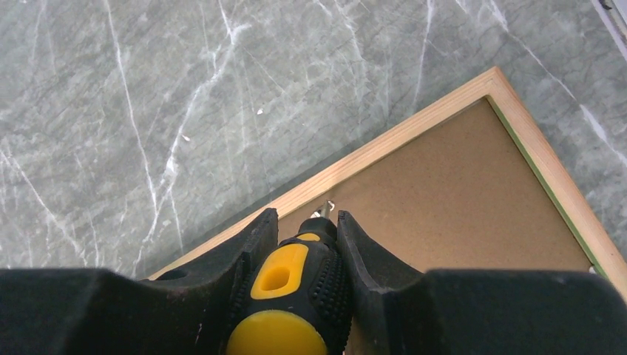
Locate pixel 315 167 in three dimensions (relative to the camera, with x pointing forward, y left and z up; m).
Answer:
(0.280, 0.003, 0.007)

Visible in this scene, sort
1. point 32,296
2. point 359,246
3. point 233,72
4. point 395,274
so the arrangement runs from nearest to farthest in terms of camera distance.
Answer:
point 32,296, point 395,274, point 359,246, point 233,72

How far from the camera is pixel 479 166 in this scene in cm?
24.6

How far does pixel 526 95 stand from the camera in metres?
0.247

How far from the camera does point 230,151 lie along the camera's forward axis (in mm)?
294

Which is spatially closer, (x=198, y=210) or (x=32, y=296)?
(x=32, y=296)

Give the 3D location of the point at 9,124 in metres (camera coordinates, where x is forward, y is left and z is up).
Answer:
(0.340, 0.332, 0.055)

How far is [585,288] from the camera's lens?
0.033 m

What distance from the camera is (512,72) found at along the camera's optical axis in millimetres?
248

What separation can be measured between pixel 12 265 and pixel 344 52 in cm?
41.7

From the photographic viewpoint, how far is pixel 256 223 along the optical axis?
0.122m

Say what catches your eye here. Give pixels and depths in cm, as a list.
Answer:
- small metal clip (329,208): 26.7 cm

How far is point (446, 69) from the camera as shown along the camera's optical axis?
0.842 feet

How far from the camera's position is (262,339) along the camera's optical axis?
72 millimetres

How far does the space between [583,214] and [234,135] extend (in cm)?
28.3

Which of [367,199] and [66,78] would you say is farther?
[66,78]

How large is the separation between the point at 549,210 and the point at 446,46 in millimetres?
149

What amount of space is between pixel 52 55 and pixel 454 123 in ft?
1.301
